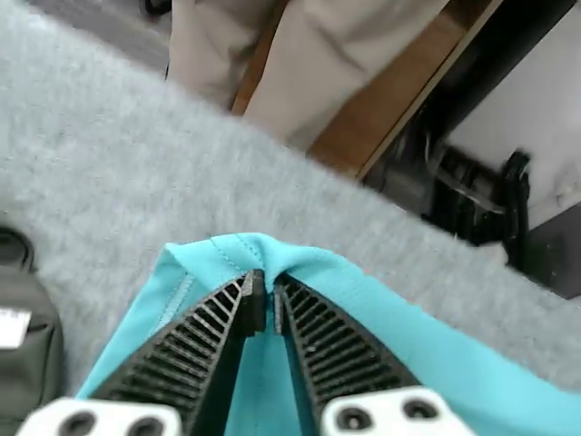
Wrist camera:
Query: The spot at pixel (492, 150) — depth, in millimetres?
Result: 1063 mm
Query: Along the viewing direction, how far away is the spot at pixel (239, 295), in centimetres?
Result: 11.8 cm
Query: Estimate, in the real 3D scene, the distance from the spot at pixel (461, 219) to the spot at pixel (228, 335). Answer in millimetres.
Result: 1075 mm
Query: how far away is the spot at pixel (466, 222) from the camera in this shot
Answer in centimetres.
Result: 106.4 cm
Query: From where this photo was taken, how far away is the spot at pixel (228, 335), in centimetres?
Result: 10.3 cm
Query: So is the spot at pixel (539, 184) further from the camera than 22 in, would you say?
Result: yes
